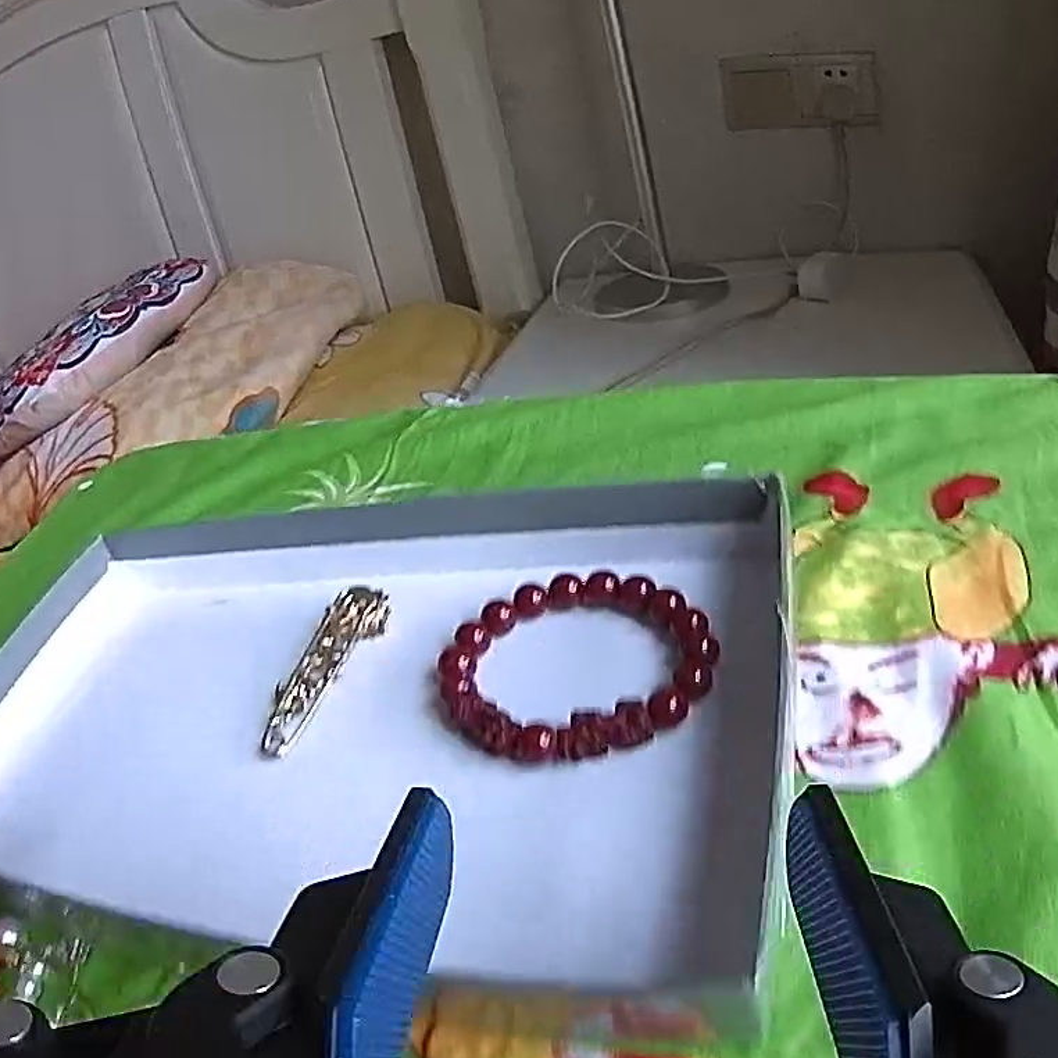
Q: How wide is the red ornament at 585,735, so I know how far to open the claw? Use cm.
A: It's about 7.9 cm across.
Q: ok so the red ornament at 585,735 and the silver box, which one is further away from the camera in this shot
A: The red ornament, I'd say.
